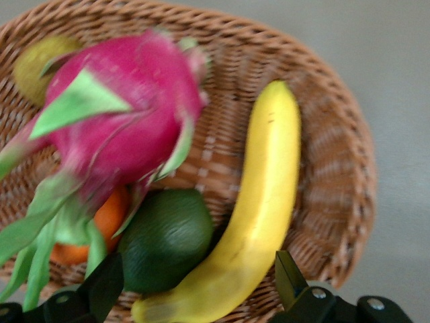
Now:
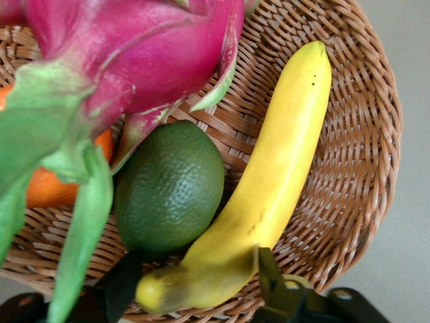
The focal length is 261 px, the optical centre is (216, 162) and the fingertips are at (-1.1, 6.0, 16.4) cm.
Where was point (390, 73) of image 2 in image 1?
[345, 91]
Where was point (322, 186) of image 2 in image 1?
[316, 201]
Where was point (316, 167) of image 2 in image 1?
[310, 185]
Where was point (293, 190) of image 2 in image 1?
[273, 215]
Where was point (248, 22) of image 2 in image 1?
[220, 78]
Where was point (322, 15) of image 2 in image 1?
[272, 58]
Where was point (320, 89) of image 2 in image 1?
[282, 122]
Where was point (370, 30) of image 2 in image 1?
[314, 60]
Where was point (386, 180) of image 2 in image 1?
[361, 189]
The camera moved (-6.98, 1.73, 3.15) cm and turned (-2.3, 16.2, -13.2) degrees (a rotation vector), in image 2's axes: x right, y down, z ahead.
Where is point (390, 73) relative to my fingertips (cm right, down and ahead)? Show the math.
Match in image 1: (345, 91)
Lens distortion: small
Without the rotation = (345, 91) rotated by (2.3, -16.2, 13.2) degrees = (276, 108)
Parallax in x = 276 − 390 = -114 px
Pixels from centre = 276 − 216 = 60 px
Depth = (focal length × move right − pixels from centre × move ahead) / parallax = (261 × (-6.98) − 60 × 3.15) / (-114) = (-1821.78 − 189) / (-114) = -2010.78 / (-114) = 17.6 cm
Right of the camera ≈ 11.9 cm
Down from the camera ≈ -6.1 cm
From the fingertips = (right, down, depth) − fingertips = (11.9, -6.1, 17.6) − (-1.1, 6.0, 16.4) = (13.0, -12.1, 1.2) cm
Would closing now pinch that exact spot? no
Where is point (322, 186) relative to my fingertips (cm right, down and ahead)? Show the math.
Match in image 1: (316, 201)
Lens distortion: small
Without the rotation = (316, 201) rotated by (2.3, -16.2, 13.2) degrees = (229, 201)
Parallax in x = 229 − 322 = -93 px
Pixels from centre = 229 − 216 = 13 px
Depth = (focal length × move right − pixels from centre × move ahead) / parallax = (261 × (-6.98) − 13 × 3.15) / (-93) = (-1821.78 − 40.95) / (-93) = -1862.73 / (-93) = 20.0 cm
Right of the camera = (x − centre x) × depth / focal length = (322 − 216) × 20.0 / 261 = 8.1 cm
Down from the camera = (y − centre y) × depth / focal length = (186 − 162) × 20.0 / 261 = 1.8 cm
From the fingertips = (right, down, depth) − fingertips = (8.1, 1.8, 20.0) − (-1.1, 6.0, 16.4) = (9.2, -4.2, 3.6) cm
Would closing now pinch that exact spot? no
